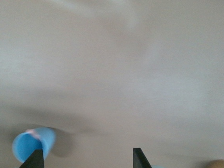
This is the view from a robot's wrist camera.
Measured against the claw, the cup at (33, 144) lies left.
